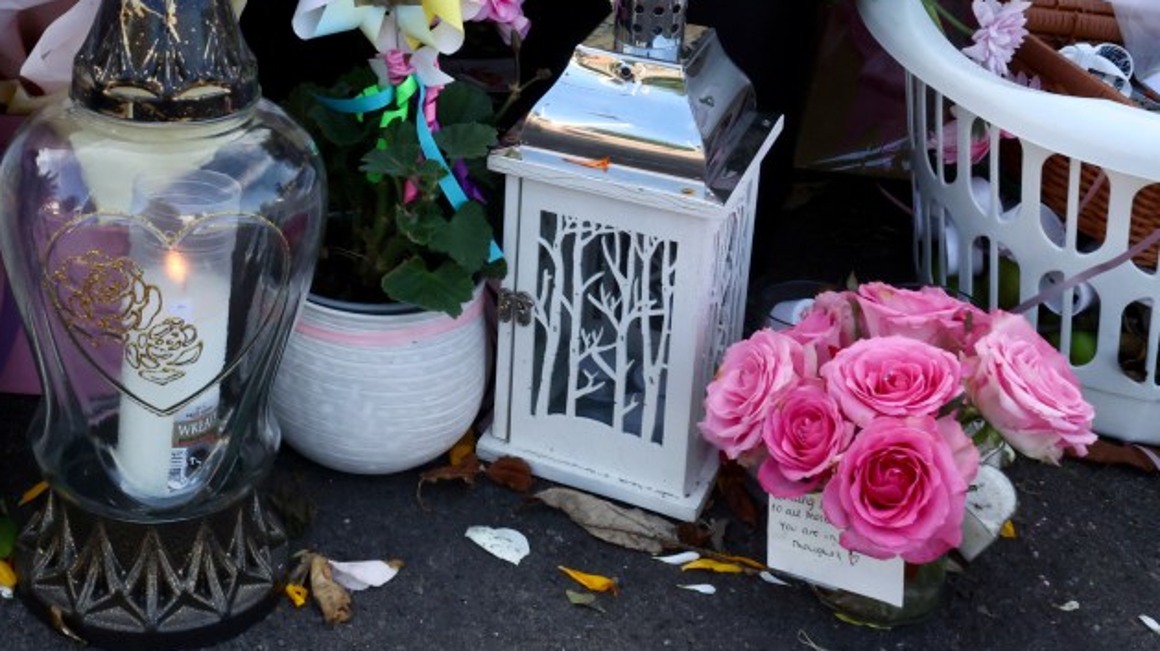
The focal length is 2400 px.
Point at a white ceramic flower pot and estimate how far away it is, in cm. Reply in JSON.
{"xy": [380, 384], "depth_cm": 133.9}
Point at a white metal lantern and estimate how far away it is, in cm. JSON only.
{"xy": [626, 251], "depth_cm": 132.5}
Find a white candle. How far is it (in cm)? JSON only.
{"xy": [177, 334], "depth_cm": 120.3}
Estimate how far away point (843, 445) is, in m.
1.239
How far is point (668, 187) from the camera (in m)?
1.286
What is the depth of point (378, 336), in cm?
133.1
